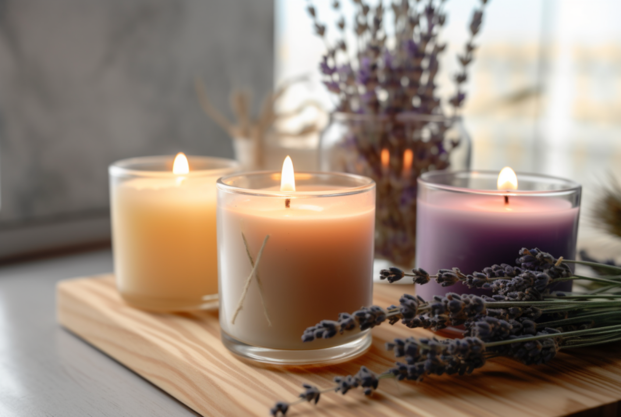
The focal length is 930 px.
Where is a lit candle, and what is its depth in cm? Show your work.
Position in the image: (292, 260)
Edges: (278, 361), (305, 172)
Span in pixels = sqrt((305 - 278)^2 + (361 - 172)^2) = 191 px
True span ≈ 9.7 cm
Depth = focal length * true span / span in pixels = 930 * 9.7 / 191 = 47.2 cm
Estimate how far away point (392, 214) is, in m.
0.613
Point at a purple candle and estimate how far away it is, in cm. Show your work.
Position in the image: (491, 222)
Edges: (416, 235), (579, 208)
Span in pixels = sqrt((579 - 416)^2 + (235 - 208)^2) = 165 px
True span ≈ 8.8 cm
Depth = focal length * true span / span in pixels = 930 * 8.8 / 165 = 49.6 cm
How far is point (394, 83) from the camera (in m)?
0.603
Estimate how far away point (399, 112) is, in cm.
61.0
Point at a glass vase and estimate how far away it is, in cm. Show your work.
Position in the image: (395, 166)
Edges: (391, 115), (400, 266)
Span in pixels = sqrt((400 - 391)^2 + (266 - 115)^2) = 151 px
True span ≈ 9.9 cm
Depth = focal length * true span / span in pixels = 930 * 9.9 / 151 = 61.0 cm
